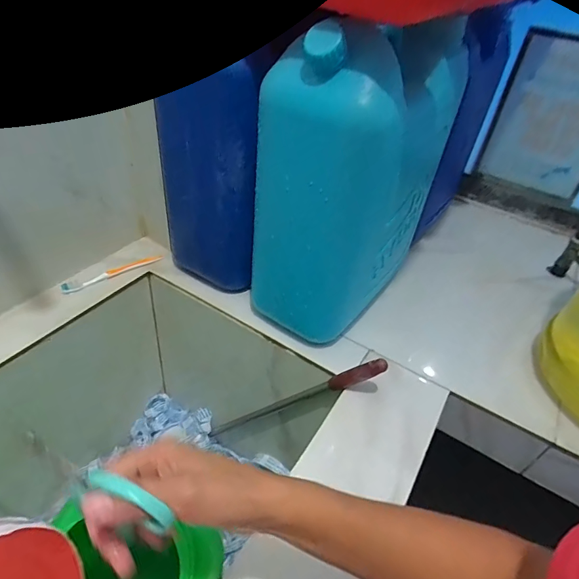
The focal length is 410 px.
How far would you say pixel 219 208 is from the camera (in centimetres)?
59.4

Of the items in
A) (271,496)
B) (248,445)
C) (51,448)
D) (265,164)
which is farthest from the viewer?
(248,445)

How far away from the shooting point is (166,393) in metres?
0.905

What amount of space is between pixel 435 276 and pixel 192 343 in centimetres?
61.0

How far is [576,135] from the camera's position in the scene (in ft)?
2.590

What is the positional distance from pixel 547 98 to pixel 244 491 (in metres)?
0.918

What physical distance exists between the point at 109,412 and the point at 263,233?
19.12 inches

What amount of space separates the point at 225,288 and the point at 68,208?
0.916 ft

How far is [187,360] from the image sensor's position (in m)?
0.912

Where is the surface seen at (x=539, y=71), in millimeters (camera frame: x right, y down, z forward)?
(490, -428, 806)

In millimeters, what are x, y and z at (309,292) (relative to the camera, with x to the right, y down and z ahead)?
(27, 4, 557)

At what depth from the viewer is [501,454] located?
604 millimetres

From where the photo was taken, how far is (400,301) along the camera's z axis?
45.53 inches

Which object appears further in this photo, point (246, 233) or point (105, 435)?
point (105, 435)

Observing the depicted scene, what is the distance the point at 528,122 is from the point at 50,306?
95.9cm

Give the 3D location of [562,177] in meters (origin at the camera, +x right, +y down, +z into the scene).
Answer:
(0.569, -0.234, 0.859)

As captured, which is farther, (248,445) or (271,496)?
(248,445)

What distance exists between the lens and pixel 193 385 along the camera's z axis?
0.915 metres

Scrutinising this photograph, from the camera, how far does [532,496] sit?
2.051 ft

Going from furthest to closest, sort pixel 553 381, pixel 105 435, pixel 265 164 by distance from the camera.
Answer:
1. pixel 105 435
2. pixel 553 381
3. pixel 265 164

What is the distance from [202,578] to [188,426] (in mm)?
498

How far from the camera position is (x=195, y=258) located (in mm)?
674

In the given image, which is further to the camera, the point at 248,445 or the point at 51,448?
the point at 248,445
